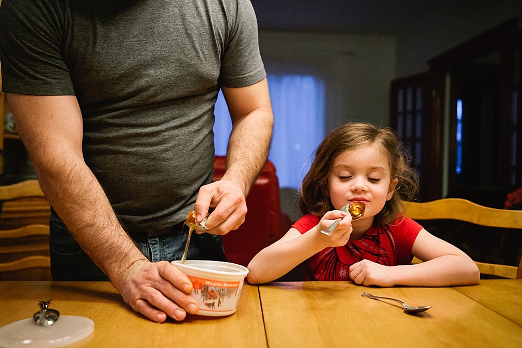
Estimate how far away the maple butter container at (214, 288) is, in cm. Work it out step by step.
Edges: (178, 269), (247, 269)
Real span ≈ 12.1 cm
Span in the image = 247 − 178 = 69 px
Focal length ≈ 450 px
Distance = focal length × real span / span in the image = 450 × 12.1 / 69 = 78.9 cm
